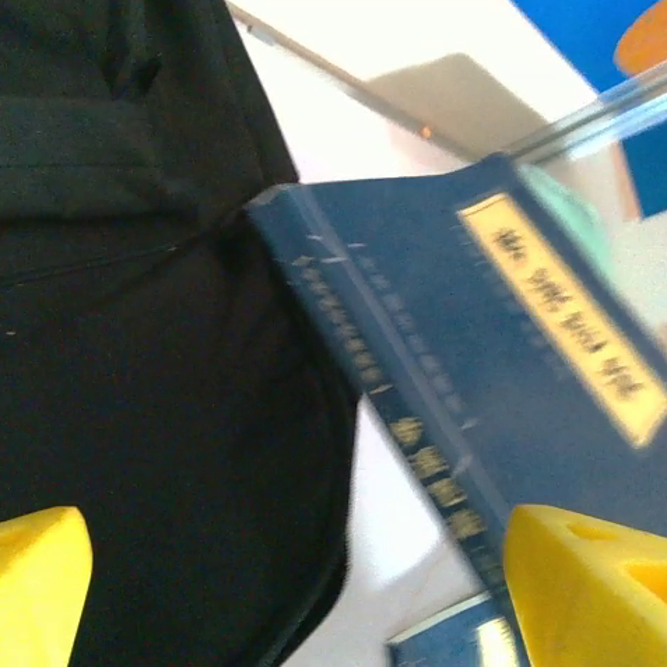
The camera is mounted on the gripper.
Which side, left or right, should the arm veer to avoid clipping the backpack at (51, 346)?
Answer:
Right
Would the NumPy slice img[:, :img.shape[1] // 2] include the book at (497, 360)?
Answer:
No
